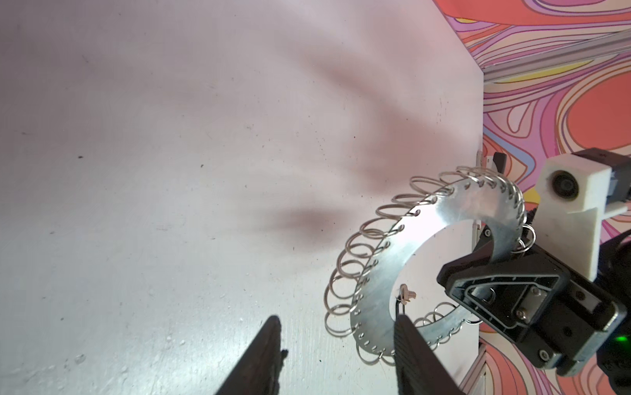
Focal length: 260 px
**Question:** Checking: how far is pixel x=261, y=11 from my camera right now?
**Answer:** roughly 203 millimeters

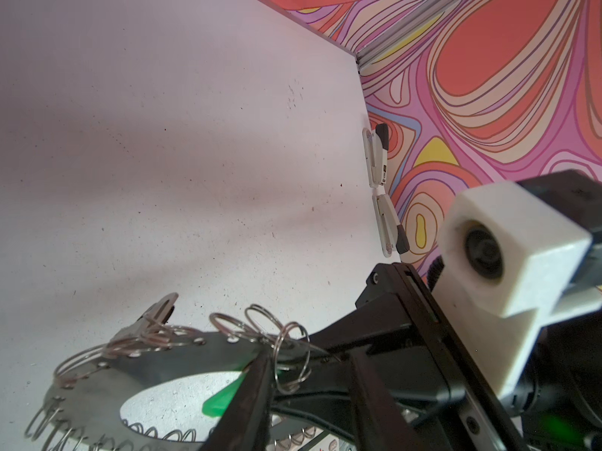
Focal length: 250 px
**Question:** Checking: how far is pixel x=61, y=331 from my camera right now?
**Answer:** roughly 233 millimeters

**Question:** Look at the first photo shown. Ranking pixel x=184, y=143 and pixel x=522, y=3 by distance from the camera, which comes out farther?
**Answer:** pixel x=522, y=3

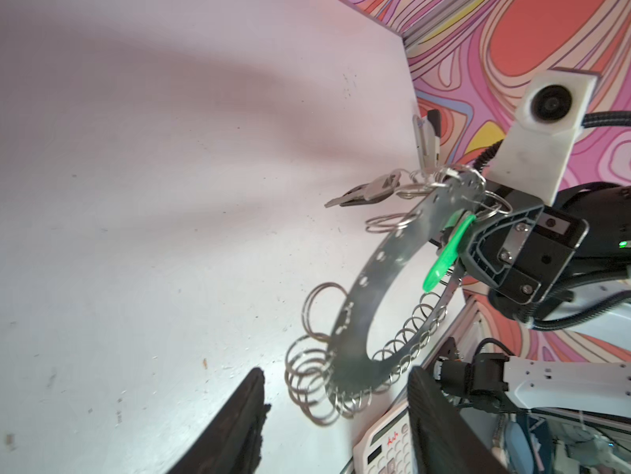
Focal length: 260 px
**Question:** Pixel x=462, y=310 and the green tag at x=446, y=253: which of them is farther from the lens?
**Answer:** pixel x=462, y=310

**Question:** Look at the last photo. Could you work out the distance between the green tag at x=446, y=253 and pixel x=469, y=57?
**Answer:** roughly 755 millimeters

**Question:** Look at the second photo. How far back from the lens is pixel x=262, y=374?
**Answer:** roughly 81 millimeters

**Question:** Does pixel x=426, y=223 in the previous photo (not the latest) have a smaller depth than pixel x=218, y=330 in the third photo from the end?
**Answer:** no

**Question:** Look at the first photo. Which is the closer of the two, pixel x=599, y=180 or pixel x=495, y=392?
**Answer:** pixel x=599, y=180

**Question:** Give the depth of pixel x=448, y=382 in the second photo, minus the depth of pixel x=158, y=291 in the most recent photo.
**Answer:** -153 millimeters

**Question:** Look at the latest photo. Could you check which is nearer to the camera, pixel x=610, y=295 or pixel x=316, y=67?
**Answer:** pixel x=610, y=295

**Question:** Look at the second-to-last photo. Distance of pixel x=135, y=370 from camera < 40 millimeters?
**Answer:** no

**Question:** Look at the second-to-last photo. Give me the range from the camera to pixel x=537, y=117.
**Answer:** roughly 517 millimeters

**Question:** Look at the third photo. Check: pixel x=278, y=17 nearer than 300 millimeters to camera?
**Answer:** no

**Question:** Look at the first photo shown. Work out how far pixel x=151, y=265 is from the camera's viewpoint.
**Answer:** roughly 164 millimeters

